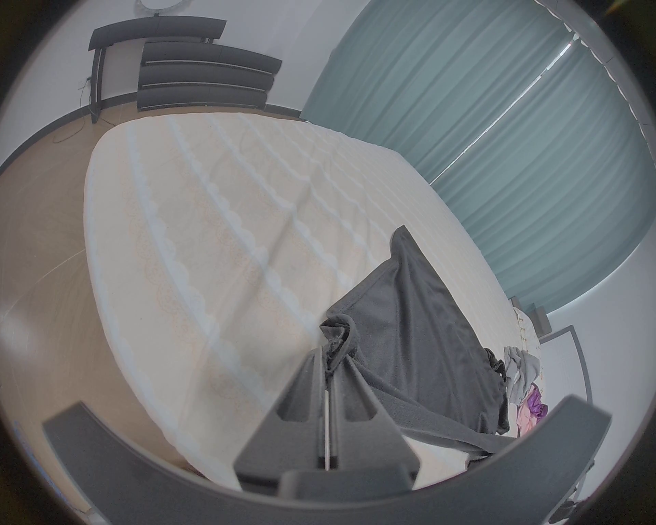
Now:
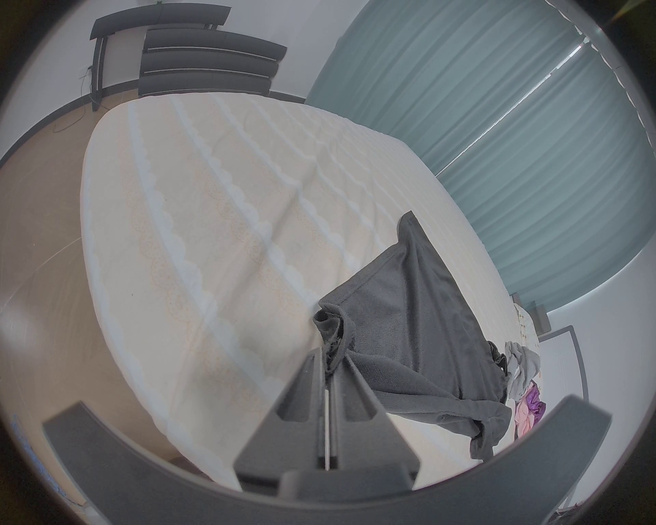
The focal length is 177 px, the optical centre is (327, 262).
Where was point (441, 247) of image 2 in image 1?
[435, 258]
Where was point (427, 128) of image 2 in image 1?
[421, 137]
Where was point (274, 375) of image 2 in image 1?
[273, 390]
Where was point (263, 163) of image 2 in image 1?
[258, 186]
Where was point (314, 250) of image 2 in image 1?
[308, 271]
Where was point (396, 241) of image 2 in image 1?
[389, 256]
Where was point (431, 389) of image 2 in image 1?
[424, 399]
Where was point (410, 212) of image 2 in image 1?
[403, 227]
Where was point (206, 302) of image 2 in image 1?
[209, 325]
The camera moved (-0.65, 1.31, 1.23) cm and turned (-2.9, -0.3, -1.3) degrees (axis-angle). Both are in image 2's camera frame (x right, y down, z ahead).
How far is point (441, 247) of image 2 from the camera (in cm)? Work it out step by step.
In image 1: (435, 258)
Lens distortion: too large to triangulate
Estimated depth ≈ 39.8 cm
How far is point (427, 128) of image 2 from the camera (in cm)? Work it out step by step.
In image 1: (421, 137)
Lens distortion: too large to triangulate
Estimated depth ≈ 107.4 cm
